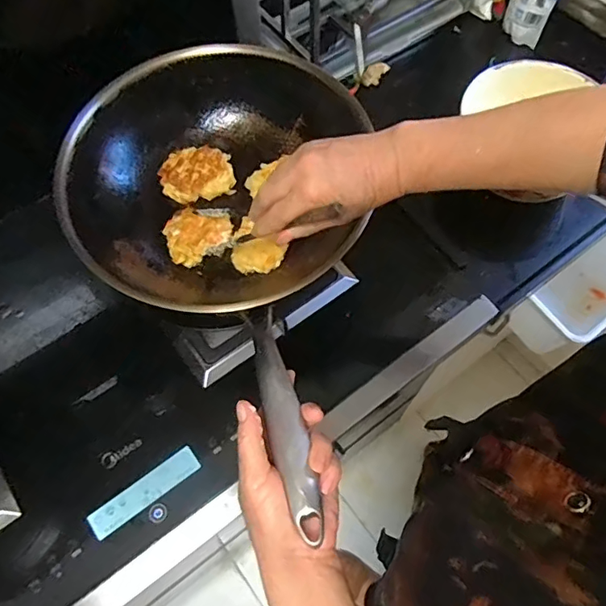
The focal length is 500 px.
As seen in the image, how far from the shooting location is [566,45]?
799mm

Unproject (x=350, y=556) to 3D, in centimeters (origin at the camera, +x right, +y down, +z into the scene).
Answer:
(11.6, 61.0, 118.2)

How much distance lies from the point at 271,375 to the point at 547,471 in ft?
0.726

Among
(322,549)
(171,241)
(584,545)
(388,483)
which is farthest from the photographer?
(388,483)

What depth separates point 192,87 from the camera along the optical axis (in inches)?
24.17

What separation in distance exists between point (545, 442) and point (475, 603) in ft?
0.328

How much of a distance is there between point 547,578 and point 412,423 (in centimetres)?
109.7

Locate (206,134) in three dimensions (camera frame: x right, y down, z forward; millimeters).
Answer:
(-119, -207, 636)

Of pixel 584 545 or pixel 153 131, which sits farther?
pixel 153 131

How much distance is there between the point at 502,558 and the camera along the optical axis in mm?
259

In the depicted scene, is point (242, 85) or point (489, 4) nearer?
point (242, 85)

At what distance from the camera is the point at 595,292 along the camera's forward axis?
800mm

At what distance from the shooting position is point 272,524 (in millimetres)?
349

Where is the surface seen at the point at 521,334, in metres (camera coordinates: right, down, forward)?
(0.321, 0.046, 0.726)

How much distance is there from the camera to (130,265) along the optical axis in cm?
54.9

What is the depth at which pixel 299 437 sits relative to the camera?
1.268ft

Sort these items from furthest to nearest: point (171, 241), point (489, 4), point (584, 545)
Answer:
point (489, 4), point (171, 241), point (584, 545)

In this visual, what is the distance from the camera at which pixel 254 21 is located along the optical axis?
76.0 cm

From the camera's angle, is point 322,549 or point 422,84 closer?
point 322,549

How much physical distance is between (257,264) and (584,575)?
1.376 feet

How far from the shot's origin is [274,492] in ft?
1.161

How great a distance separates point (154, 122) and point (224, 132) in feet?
0.271

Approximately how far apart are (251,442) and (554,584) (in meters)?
0.212
